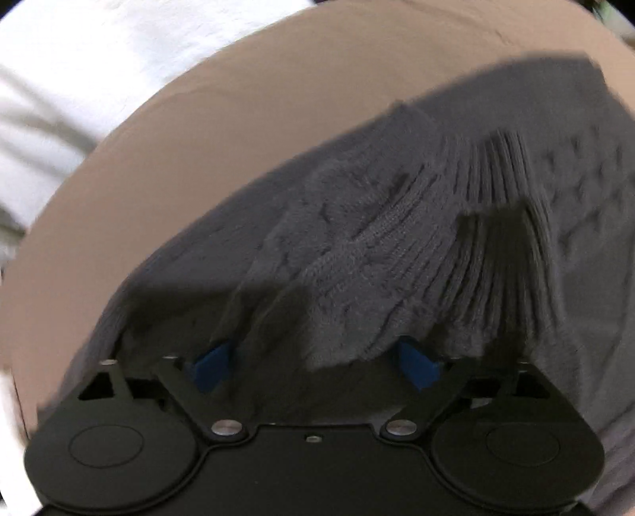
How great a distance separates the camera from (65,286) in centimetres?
24.1

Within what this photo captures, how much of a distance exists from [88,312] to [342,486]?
10.87 inches

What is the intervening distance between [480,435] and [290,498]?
42 mm

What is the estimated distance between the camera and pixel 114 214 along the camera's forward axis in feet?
0.766

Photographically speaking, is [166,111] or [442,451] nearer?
[442,451]

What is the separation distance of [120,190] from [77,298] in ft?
0.394

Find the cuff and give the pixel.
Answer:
(495, 222)

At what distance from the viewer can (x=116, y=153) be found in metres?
0.272

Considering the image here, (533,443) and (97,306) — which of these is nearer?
(533,443)

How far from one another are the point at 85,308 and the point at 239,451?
262mm

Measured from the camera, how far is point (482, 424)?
0.052 meters

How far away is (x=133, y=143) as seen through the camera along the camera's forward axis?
262 millimetres

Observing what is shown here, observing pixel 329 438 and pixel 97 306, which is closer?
pixel 329 438

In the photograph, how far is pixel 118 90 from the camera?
0.359m

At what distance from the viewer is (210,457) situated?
0.048 metres

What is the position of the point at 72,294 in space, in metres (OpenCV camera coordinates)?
(-0.256, 0.023, 0.230)

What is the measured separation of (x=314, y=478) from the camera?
44 millimetres

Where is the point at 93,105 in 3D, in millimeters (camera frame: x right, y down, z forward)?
(-398, -300, 345)
